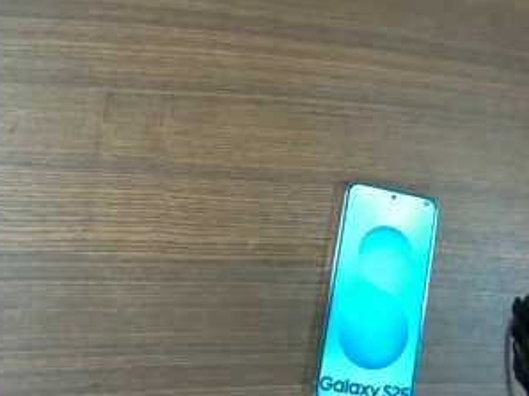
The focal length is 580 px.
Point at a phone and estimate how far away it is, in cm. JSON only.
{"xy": [387, 228], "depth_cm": 40.1}
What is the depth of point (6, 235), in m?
0.345
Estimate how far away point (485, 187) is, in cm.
43.6
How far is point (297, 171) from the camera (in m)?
0.399
